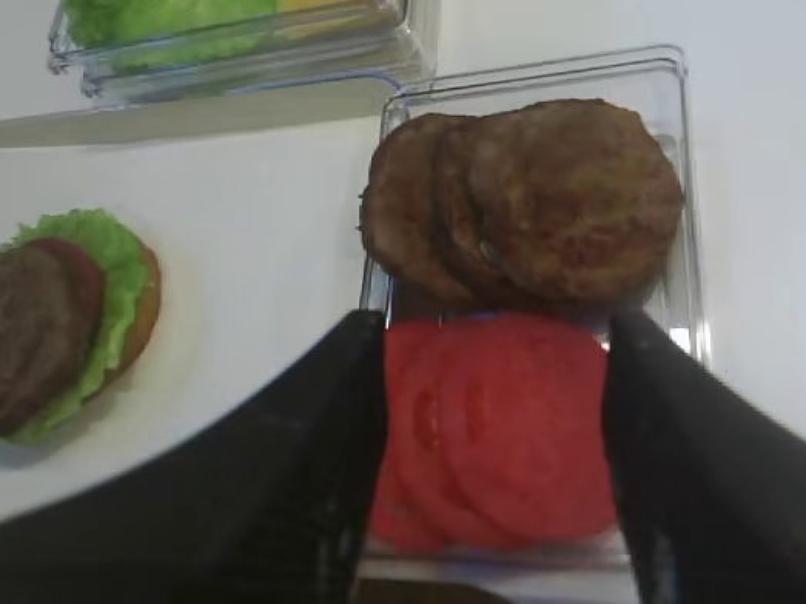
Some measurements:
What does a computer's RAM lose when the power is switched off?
The data stored in it.
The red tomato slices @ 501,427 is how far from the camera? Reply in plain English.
The depth is 10.8 inches.
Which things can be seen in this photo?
Brown patties, red tomato slices, clear plastic containers, a partly built burger with lettuce, and dark gripper fingers.
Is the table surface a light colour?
Yes, it's white.
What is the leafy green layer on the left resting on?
A bun.
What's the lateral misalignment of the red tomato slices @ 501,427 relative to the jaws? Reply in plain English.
Maybe 0.1 inches right.
